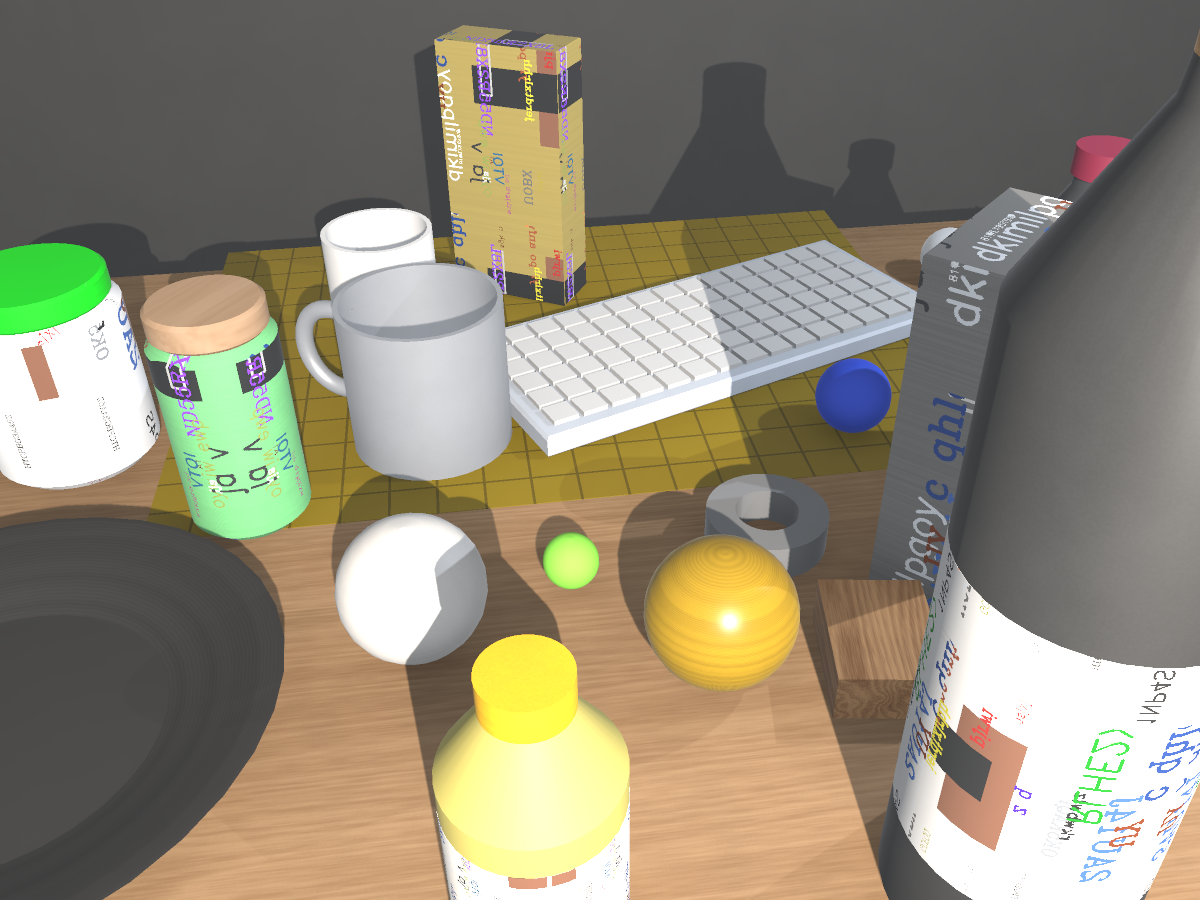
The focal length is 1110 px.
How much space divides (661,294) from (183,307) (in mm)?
337

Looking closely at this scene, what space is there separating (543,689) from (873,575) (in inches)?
10.32

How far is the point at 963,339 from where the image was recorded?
43.8cm

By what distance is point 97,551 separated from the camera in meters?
0.541

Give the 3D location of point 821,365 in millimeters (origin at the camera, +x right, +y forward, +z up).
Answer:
(140, 701, 54)

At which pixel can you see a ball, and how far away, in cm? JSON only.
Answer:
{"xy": [721, 613], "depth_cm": 44.2}

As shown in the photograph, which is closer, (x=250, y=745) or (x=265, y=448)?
(x=250, y=745)

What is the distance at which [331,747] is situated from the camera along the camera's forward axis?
0.460 metres

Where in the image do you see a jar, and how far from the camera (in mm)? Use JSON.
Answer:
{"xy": [68, 371], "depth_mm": 568}

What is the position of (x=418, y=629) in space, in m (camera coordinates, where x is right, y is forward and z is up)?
(-0.076, 0.460, -0.075)

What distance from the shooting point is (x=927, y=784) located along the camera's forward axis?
0.354m

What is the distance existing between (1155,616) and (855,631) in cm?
21.0

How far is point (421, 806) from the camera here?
0.435 meters

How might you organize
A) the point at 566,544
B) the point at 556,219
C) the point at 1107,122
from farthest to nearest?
the point at 1107,122 > the point at 556,219 > the point at 566,544

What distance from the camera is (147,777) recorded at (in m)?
0.440

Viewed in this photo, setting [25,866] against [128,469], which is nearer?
[25,866]

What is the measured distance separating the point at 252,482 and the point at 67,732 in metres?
0.141

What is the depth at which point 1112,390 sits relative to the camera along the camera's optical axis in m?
0.247

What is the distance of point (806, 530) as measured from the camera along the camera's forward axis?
0.541 m
